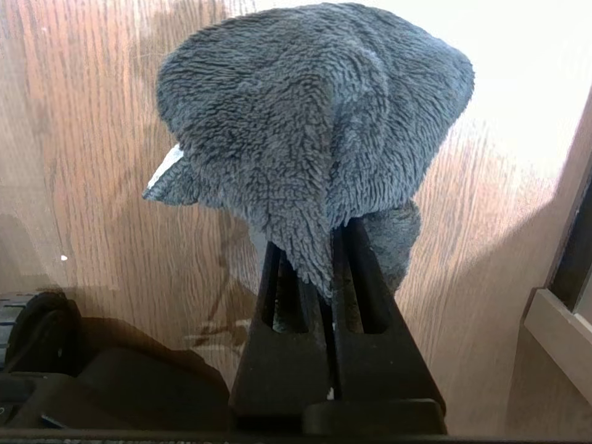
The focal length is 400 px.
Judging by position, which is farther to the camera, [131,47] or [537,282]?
[537,282]

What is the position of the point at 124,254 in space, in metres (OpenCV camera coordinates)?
(-0.226, 0.044, 0.517)

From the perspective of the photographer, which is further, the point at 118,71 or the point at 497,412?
the point at 497,412

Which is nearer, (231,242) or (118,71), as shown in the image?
(118,71)

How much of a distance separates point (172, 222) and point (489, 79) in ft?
1.342

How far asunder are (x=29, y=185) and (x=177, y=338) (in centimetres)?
28.4

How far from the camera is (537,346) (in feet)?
2.137

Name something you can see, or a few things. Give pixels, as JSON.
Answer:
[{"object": "cloth", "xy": [312, 123]}]

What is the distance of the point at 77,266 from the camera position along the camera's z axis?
20.58 inches

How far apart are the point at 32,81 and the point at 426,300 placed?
57.1cm

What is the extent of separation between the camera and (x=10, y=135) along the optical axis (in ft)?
1.467

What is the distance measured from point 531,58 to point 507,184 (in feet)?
0.491

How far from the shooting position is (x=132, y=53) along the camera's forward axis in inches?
16.28

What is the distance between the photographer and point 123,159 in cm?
46.3

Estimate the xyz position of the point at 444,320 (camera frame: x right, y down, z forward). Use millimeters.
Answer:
(223, 149, 606)

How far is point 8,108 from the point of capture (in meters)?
0.434

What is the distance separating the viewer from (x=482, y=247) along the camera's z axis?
556 millimetres

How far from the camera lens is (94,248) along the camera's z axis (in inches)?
20.18
